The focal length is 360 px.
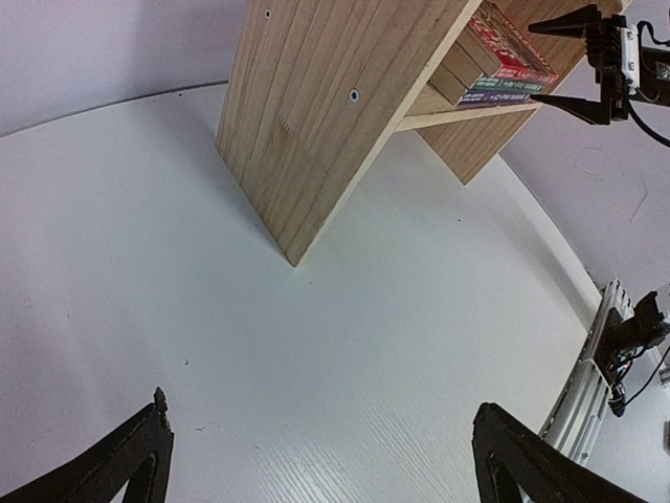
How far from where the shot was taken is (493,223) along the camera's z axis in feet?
1.928

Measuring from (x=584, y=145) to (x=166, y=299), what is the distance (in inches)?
32.69

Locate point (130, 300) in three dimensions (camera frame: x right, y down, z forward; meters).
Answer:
(-0.188, 0.052, 0.307)

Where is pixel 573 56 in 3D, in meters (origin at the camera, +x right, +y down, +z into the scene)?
(0.358, -0.274, 0.378)

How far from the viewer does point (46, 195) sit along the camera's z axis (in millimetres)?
319

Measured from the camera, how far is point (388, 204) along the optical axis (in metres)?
0.507

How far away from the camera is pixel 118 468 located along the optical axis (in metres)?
0.062

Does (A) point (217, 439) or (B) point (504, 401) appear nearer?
(A) point (217, 439)

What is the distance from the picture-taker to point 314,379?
336 millimetres

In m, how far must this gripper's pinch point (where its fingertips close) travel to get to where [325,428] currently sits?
0.251

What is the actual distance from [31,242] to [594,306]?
37.16 inches

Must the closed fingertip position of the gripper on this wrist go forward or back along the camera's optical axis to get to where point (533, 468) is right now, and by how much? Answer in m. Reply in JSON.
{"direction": "back", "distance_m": 0.034}

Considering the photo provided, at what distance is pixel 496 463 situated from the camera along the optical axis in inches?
3.06

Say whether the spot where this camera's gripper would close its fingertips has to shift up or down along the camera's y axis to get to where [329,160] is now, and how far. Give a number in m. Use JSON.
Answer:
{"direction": "up", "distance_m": 0.123}

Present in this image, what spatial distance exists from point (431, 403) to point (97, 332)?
0.356 metres

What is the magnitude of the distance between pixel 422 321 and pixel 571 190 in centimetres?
56.1

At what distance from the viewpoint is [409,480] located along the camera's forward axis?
308 mm

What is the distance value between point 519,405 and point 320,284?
32.3 cm

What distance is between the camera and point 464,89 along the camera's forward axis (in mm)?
268

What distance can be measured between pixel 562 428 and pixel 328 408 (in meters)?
0.371

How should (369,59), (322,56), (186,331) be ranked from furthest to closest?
(186,331), (322,56), (369,59)

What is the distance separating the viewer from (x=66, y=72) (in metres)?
0.347

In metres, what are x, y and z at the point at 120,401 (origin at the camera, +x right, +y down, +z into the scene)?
(-0.179, 0.136, 0.256)

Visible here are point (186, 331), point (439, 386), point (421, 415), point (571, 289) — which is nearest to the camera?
point (186, 331)

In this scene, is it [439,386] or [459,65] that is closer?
[459,65]

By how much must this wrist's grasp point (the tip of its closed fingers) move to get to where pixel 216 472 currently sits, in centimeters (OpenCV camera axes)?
(-9.4, 14.2, 16.3)
